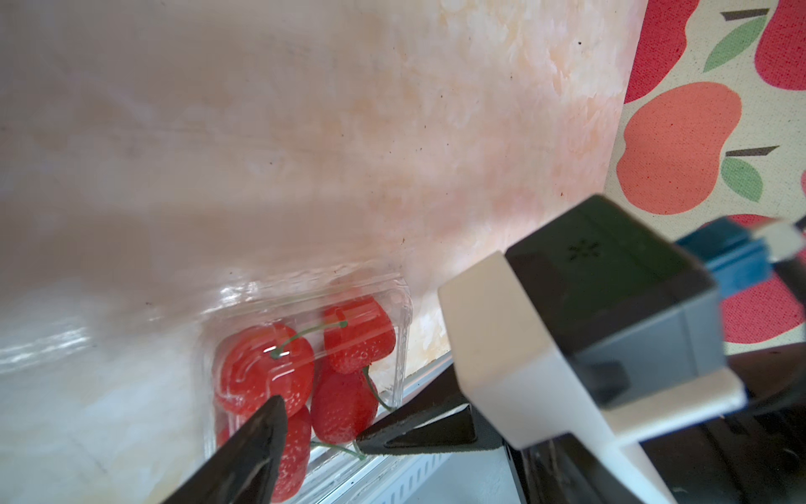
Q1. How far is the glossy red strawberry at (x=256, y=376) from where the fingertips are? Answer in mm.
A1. 56 mm

